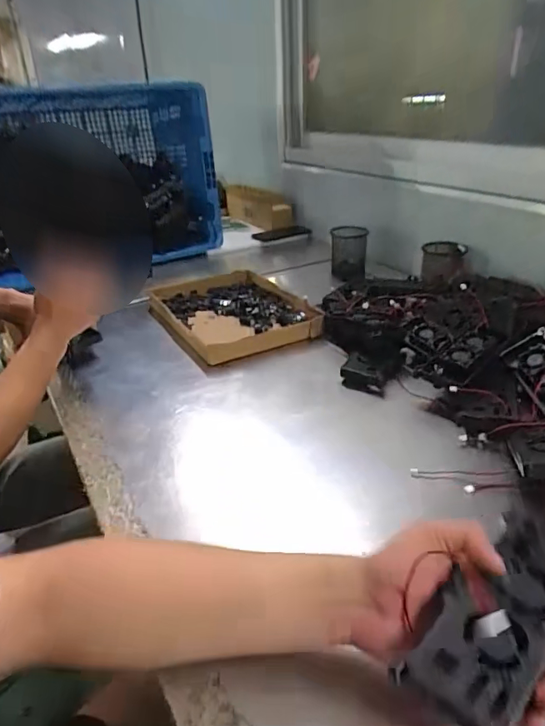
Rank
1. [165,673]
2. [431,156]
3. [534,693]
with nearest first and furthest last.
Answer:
[534,693], [165,673], [431,156]

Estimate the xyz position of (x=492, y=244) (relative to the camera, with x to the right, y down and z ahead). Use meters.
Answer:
(0.481, -0.259, 1.056)

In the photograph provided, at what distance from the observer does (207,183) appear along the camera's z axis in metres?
1.292

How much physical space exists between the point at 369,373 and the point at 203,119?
2.855ft

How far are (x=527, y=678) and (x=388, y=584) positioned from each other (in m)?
0.093

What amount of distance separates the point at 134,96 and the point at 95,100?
0.182m

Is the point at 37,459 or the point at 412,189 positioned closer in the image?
the point at 37,459

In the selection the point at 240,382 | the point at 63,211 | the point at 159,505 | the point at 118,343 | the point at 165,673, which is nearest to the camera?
the point at 165,673

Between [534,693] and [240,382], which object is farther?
[240,382]

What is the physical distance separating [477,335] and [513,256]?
0.444m

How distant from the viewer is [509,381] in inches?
25.44

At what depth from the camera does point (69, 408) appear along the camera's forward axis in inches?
27.41

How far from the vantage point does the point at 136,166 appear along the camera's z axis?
1461 mm

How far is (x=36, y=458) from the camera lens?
94.4 centimetres

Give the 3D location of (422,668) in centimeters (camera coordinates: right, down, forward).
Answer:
(9.2, 18.7, 29.6)

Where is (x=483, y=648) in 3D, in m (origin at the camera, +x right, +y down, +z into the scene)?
(0.129, 0.174, 0.296)

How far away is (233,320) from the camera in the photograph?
3.091 feet

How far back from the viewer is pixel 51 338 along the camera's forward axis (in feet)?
2.374

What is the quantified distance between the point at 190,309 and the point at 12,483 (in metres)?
0.483

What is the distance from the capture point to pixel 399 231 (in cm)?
119.3

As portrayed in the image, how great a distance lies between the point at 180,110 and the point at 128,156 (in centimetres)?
28.1

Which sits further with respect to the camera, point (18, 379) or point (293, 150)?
point (293, 150)

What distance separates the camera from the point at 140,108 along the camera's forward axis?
1.362 metres
